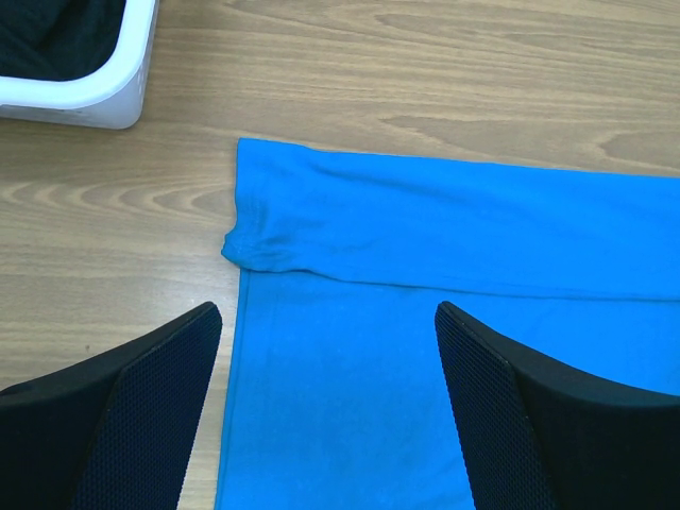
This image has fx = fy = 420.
Query: The white basket @ (x=107, y=98) would end up on which side, left or right, if the picture were turned through 360°?
Result: left
Query: If the white basket @ (x=107, y=98) were dragged vertically to the bottom of the photo, would the bottom-left quarter contain it?
Result: yes
